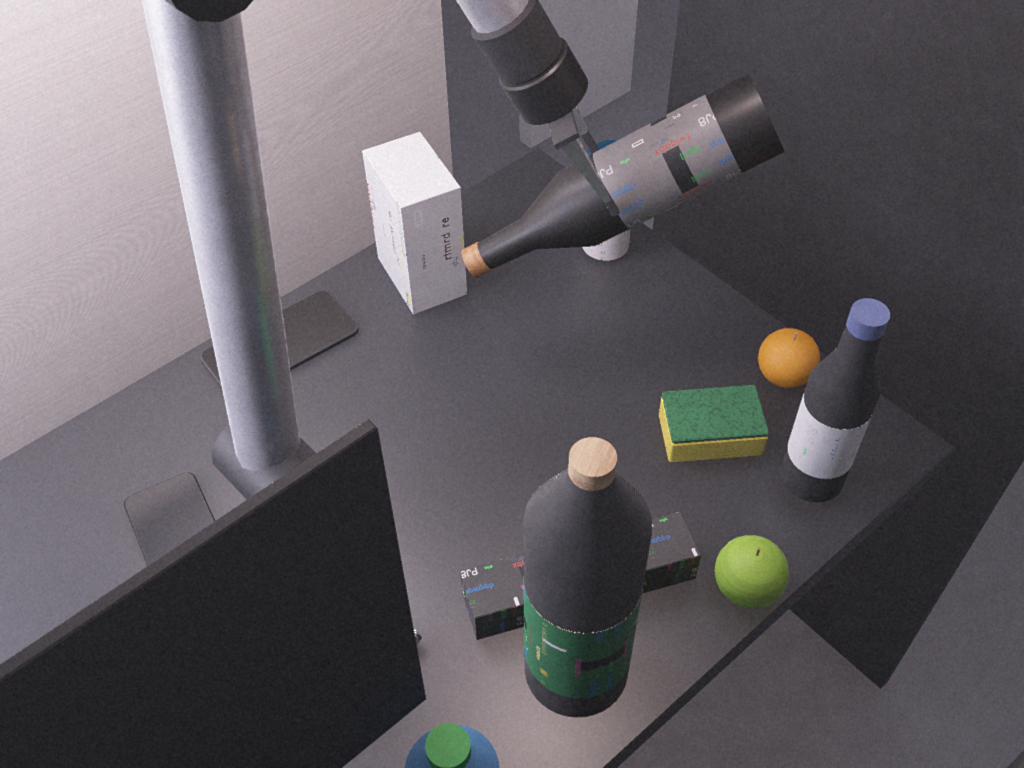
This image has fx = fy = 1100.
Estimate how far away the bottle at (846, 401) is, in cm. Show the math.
Physical size ≈ 5.8 cm
Opposite edges: (806, 386), (872, 412)
Size in pixels = sqrt((872 - 806)^2 + (412 - 386)^2) = 71 px
Depth = focal length * physical size / size in pixels = 1100 * 5.8 / 71 = 89.9 cm
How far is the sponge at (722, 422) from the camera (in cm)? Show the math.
Physical size ≈ 9.8 cm
Opposite edges: (662, 427), (764, 419)
Size in pixels = sqrt((764 - 662)^2 + (427 - 419)^2) = 102 px
Depth = focal length * physical size / size in pixels = 1100 * 9.8 / 102 = 105.7 cm
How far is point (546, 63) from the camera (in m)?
0.88
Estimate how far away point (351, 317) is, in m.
1.18
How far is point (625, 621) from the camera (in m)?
0.80
